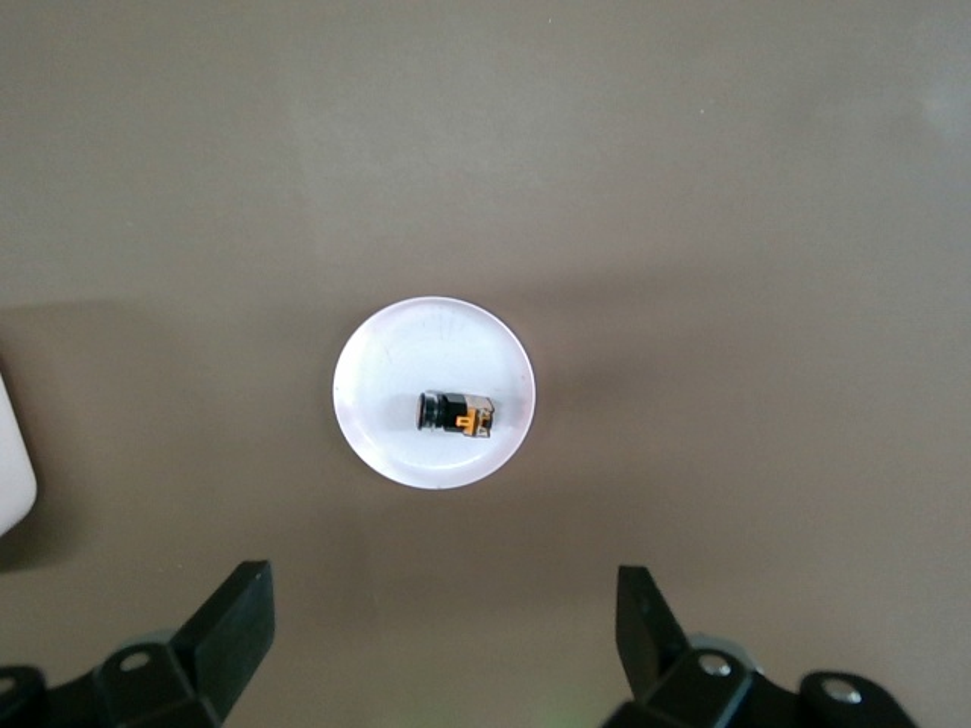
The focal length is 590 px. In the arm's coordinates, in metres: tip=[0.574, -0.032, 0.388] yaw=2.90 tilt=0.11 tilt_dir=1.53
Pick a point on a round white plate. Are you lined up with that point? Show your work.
Round white plate: at (443, 345)
Spot straight below the gripper: (464, 337)
Error right in the image ≈ -0.019 m
Error up in the image ≈ -0.007 m
Image right, in the arm's axes = (cos(yaw), sin(yaw)) = (cos(2.90), sin(2.90)) = (-0.971, 0.239)
Image up, in the arm's axes = (-sin(yaw), cos(yaw)) = (-0.239, -0.971)
Move = error right × image right + error up × image up = -0.019 × (-0.971, 0.239) + (-0.007) × (-0.239, -0.971) = (0.020, 0.002) m
Target = tip + move = (0.574, -0.032) + (0.020, 0.002) = (0.594, -0.030) m
Distance to move = √(0.020² + 0.002²) = 0.02010 m
Lined up (within 0.02 m)? 0.02010 ≥ 0.02, so no
